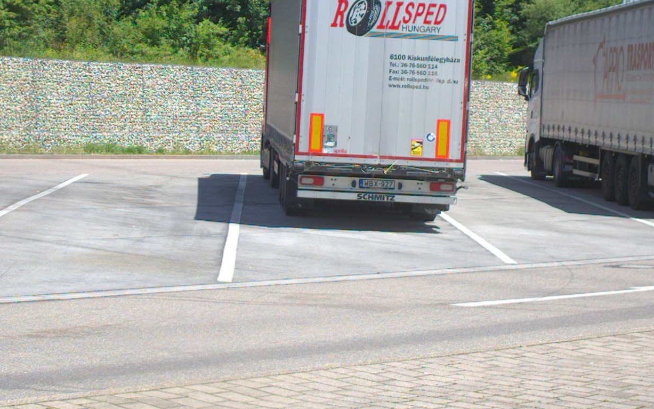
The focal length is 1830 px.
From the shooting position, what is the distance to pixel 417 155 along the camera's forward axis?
26712 mm

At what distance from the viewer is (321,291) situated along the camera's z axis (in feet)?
58.8

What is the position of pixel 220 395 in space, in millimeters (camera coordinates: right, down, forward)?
(-548, 983, 9453)

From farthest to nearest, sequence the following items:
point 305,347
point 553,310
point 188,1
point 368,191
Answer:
point 188,1 > point 368,191 > point 553,310 > point 305,347

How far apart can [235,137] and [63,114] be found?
646cm

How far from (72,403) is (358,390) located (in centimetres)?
174

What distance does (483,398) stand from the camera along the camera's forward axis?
975cm

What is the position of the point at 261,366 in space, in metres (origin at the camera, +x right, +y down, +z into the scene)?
(-0.42, 1.03, 11.70)

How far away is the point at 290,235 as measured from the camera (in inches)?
986

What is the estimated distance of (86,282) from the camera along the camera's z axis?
18412 mm

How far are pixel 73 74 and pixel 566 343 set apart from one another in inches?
1567

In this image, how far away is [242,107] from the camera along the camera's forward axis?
55.4 metres

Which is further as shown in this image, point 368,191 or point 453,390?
point 368,191

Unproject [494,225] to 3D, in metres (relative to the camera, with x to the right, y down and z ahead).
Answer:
(2.64, 0.33, 28.79)

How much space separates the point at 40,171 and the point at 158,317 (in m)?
25.2

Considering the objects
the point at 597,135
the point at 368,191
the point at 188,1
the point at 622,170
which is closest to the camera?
the point at 368,191

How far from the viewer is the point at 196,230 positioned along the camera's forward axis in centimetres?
2531

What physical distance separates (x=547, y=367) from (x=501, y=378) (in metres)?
0.70

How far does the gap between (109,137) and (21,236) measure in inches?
1115

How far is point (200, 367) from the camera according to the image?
11.7m

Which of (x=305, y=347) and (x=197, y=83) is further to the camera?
(x=197, y=83)

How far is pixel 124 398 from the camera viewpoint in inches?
364

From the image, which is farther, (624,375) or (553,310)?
(553,310)
